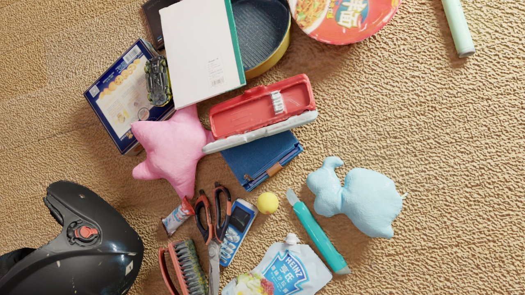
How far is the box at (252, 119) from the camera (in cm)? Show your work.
Edge pixels: (202, 148), (317, 112)
Physical size ~ 21.2 cm
Size in pixels = sqrt((317 - 202)**2 + (148 - 112)**2) = 121 px
Focal length ~ 380 px
Distance = focal length * physical size / size in pixels = 380 * 21.2 / 121 = 66.6 cm
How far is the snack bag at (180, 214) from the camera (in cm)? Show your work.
Edge pixels: (164, 228), (190, 204)
Physical size ~ 6.9 cm
Size in pixels = sqrt((190 - 164)**2 + (228 - 204)**2) = 35 px
Distance = focal length * physical size / size in pixels = 380 * 6.9 / 35 = 74.9 cm
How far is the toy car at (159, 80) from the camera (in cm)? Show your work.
Edge pixels: (154, 56), (161, 106)
Physical size ~ 9.8 cm
Size in pixels = sqrt((161 - 154)**2 + (106 - 56)**2) = 50 px
Distance = focal length * physical size / size in pixels = 380 * 9.8 / 50 = 74.5 cm
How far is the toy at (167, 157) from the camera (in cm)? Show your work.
Edge pixels: (190, 105), (190, 199)
Physical size ~ 18.2 cm
Size in pixels = 199 - 105 = 94 px
Distance = focal length * physical size / size in pixels = 380 * 18.2 / 94 = 73.6 cm
